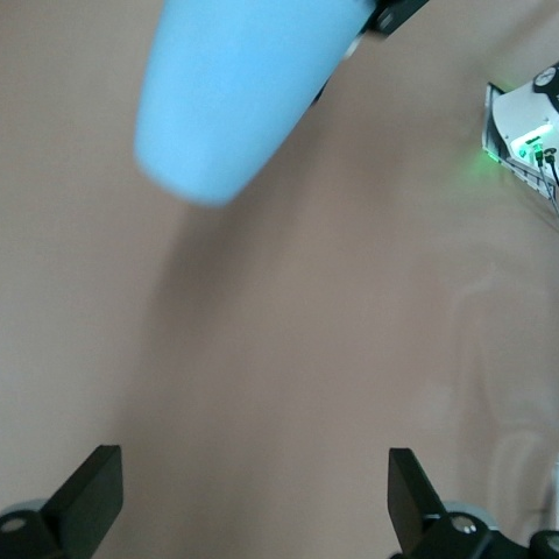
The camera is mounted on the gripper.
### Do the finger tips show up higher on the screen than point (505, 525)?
Yes.

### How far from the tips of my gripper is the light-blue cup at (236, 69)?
Something like 150 millimetres.

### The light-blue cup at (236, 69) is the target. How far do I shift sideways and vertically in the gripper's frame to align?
The gripper should go 9 millimetres to the left and 147 millimetres up.

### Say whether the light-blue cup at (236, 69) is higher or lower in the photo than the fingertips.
In the photo, the light-blue cup at (236, 69) appears higher than the fingertips.

